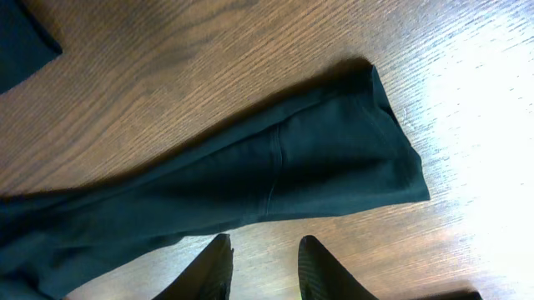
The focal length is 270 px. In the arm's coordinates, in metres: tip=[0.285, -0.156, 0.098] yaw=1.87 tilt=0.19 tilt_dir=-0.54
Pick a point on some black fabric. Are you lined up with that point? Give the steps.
Black fabric: pixel (318, 158)
Spot straight below the gripper: (287, 119)
Error right in the picture ≈ 0.024 m
Error up in the picture ≈ -0.030 m
Picture right, in the arm's axes = (cos(yaw), sin(yaw)) = (cos(1.87), sin(1.87)) = (-0.295, 0.956)
Picture up, in the arm's axes = (-sin(yaw), cos(yaw)) = (-0.956, -0.295)
Move = error right × picture right + error up × picture up = 0.024 × (-0.295, 0.956) + (-0.030) × (-0.956, -0.295) = (0.022, 0.032) m
Target = tip + move = (0.285, -0.156) + (0.022, 0.032) = (0.307, -0.124) m
Length of the move = √(0.022² + 0.032²) = 0.039 m
Lined up (within 0.02 m)? 0.039 ≥ 0.02, so no
